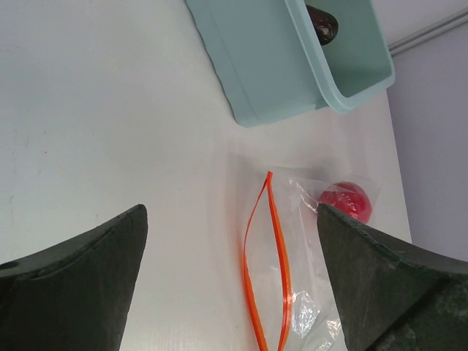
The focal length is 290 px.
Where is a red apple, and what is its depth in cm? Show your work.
Position in the image: (345, 203)
Edge pixels: (327, 188), (371, 209)
Span in the image = sqrt((371 - 327)^2 + (209 - 188)^2) = 49 px
Physical span: about 7.3 cm
Distance = focal length * physical span / span in the image = 290 * 7.3 / 49 = 43.2 cm
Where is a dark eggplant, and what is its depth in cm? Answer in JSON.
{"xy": [322, 24], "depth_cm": 37.3}
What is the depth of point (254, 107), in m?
0.332
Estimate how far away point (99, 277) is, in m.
0.095
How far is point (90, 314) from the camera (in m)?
0.090
